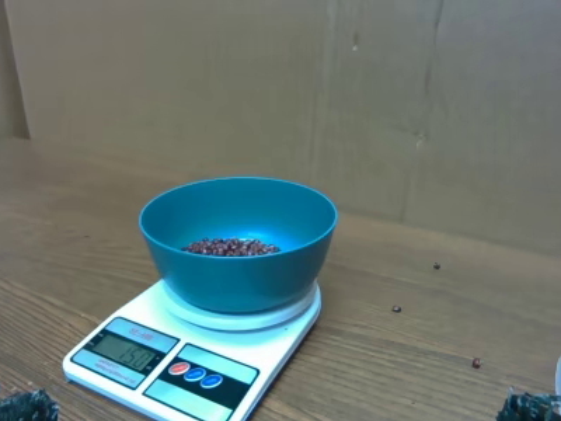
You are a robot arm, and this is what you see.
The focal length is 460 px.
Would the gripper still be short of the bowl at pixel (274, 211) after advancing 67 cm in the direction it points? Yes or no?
no

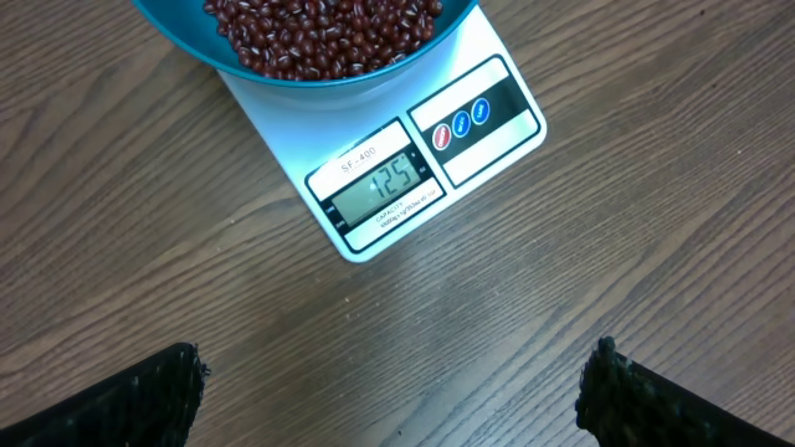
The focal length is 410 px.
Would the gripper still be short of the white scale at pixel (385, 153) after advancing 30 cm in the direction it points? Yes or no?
no

